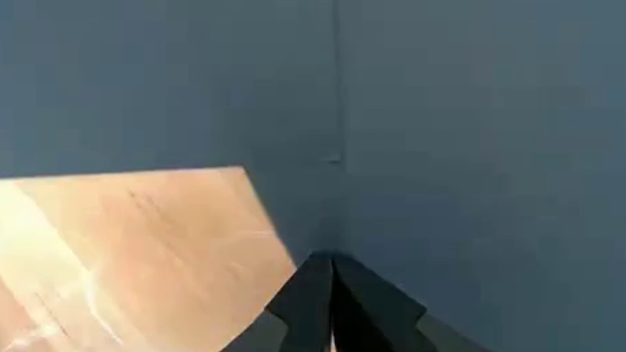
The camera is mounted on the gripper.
What is the depth value of the surface at <330, 140>? Use a full sentence.
In camera coordinates, the surface at <330, 140> has a depth of 10.0 cm.
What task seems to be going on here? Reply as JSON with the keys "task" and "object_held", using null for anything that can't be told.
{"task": null, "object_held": null}
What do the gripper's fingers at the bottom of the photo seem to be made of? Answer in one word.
Plastic
Give the depth of the spot at <433, 159> relative to the camera. Use a full sentence.
In camera coordinates, the spot at <433, 159> has a depth of 10.1 cm.
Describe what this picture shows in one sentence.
A dark, pointed gripper reaches in from the bottom edge in front of plain blue-grey surfaces, with a pale orange, streaked surface at the lower left.
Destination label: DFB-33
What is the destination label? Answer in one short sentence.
The destination label is DFB-33.
